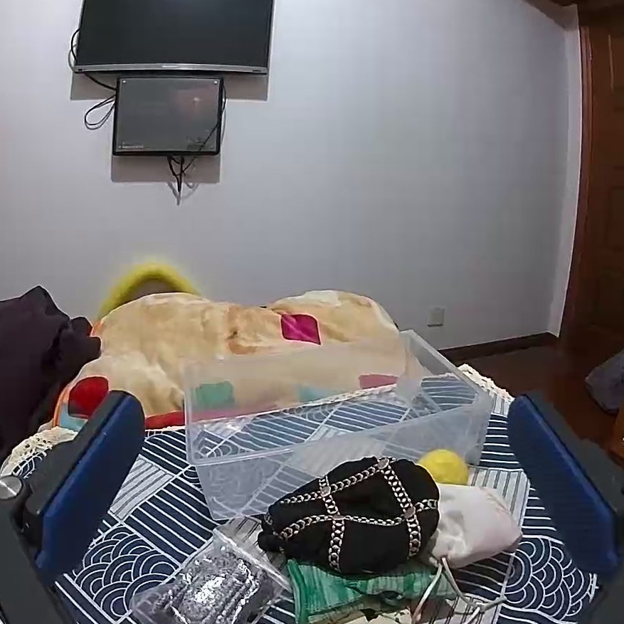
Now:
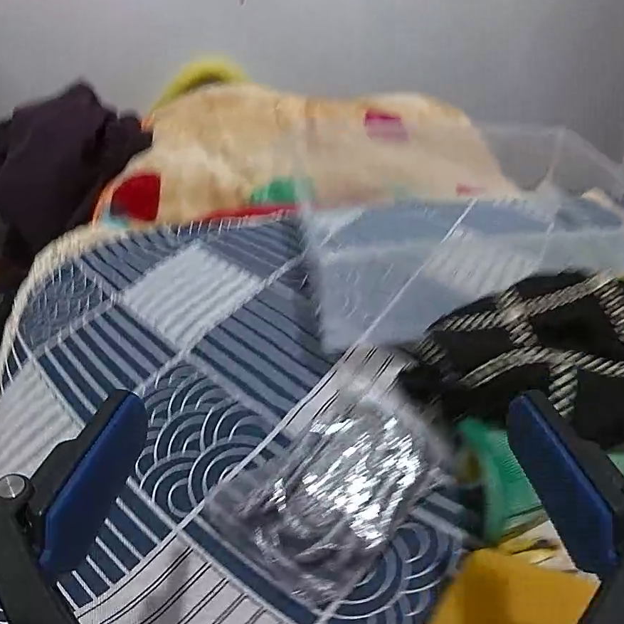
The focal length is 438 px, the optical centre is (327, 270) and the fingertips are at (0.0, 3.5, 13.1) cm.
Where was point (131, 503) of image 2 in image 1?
[88, 608]
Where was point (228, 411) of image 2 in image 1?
[150, 556]
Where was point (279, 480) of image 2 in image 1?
[171, 592]
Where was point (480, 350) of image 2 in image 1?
[294, 515]
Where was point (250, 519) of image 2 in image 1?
[156, 616]
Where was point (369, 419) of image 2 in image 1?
[229, 558]
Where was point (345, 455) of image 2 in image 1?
[212, 579]
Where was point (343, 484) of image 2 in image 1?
[210, 595]
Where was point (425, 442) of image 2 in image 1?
[264, 572]
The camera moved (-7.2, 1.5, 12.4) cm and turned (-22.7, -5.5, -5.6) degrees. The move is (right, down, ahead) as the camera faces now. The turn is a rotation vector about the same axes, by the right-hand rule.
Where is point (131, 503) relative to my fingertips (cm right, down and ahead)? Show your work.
Same point in image 1: (88, 608)
Lens distortion: too large to triangulate
Estimated depth ≈ 16.6 cm
Right of the camera ≈ -9.0 cm
Down from the camera ≈ 10.7 cm
Offset = (right, down, depth) - fingertips = (-9.0, 10.7, 16.6) - (0.0, 3.5, 13.1) = (-9.0, 7.2, 3.5) cm
Between the fingers? no
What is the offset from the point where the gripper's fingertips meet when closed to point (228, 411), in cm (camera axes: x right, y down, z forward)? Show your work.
Same point in image 1: (150, 556)
Lens distortion: too large to triangulate
Estimated depth ≈ 21.0 cm
Right of the camera ≈ -5.0 cm
Down from the camera ≈ 7.1 cm
Offset = (right, down, depth) - fingertips = (-5.0, 7.1, 21.0) - (0.0, 3.5, 13.1) = (-5.0, 3.6, 7.9) cm
Between the fingers? no
